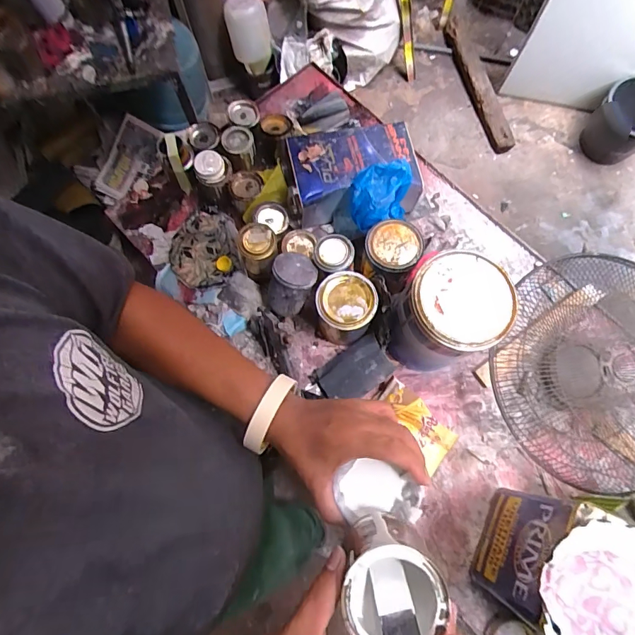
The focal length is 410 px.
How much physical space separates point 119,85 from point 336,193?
0.589 meters

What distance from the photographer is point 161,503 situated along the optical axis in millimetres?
334

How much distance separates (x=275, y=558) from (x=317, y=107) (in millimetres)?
890

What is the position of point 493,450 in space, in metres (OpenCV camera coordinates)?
(0.332, 0.251, 0.765)

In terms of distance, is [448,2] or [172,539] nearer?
[172,539]

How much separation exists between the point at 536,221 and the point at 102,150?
5.523 ft

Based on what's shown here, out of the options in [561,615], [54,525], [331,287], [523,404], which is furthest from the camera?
[523,404]

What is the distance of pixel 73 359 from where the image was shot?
0.293m

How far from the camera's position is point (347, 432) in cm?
37.1

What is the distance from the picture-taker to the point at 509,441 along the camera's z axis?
768 millimetres

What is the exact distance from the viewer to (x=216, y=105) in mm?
1739

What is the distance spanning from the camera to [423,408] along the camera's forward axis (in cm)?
75.0

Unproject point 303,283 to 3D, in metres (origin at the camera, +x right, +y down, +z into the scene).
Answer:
(-0.025, -0.059, 0.709)

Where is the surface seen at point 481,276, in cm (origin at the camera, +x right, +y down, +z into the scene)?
(25.6, -6.5, 63.6)

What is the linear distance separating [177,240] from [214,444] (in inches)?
22.27

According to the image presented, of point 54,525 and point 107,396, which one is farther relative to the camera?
point 107,396

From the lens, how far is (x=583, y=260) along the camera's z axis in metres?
0.794

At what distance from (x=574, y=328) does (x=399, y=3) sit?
1.666 metres

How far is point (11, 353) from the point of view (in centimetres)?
24.9

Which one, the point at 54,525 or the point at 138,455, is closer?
the point at 54,525

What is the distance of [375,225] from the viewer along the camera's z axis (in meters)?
0.763

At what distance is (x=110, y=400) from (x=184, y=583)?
0.537ft

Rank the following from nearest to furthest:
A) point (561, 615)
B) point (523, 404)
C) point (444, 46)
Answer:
point (561, 615) < point (523, 404) < point (444, 46)
